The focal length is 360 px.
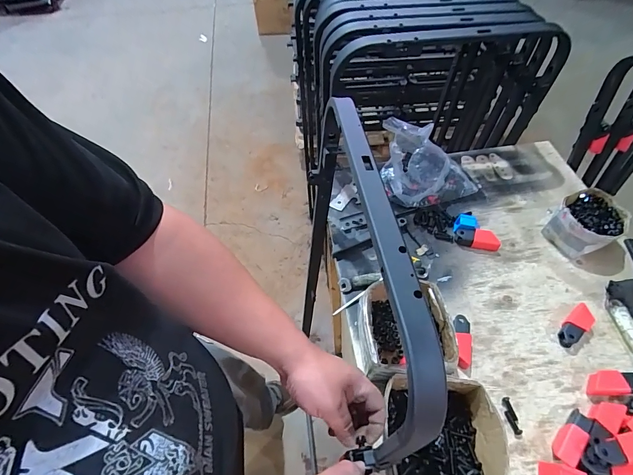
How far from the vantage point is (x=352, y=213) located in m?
0.795

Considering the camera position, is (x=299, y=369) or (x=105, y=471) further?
(x=299, y=369)

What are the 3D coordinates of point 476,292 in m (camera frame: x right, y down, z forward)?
(0.309, 0.105, 0.674)

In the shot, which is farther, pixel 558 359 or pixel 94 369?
pixel 558 359

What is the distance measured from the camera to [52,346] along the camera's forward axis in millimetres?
204

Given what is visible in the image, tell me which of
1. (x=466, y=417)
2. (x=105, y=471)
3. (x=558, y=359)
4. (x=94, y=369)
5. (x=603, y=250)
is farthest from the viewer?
(x=603, y=250)

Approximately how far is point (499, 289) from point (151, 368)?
24.60 inches

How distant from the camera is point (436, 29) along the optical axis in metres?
0.676

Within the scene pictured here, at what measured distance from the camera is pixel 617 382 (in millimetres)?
543

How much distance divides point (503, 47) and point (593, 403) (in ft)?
2.659

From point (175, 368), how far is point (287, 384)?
0.473 feet

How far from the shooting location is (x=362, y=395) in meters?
0.413

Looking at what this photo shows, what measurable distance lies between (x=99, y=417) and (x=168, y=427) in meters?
0.050

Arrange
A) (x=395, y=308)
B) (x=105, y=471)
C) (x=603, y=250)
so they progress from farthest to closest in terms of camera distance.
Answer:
(x=603, y=250), (x=395, y=308), (x=105, y=471)

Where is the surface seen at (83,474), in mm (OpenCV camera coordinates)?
(-135, 137, 212)

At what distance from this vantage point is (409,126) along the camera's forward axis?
2.733ft

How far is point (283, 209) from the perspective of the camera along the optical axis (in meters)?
1.825

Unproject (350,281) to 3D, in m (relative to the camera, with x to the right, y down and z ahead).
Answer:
(0.067, 0.084, 0.682)

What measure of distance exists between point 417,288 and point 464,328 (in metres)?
0.353

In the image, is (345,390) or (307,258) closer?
(345,390)

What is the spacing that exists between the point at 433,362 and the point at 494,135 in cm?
89.7

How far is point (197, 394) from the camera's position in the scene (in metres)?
0.306

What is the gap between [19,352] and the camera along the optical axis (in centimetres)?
18.9
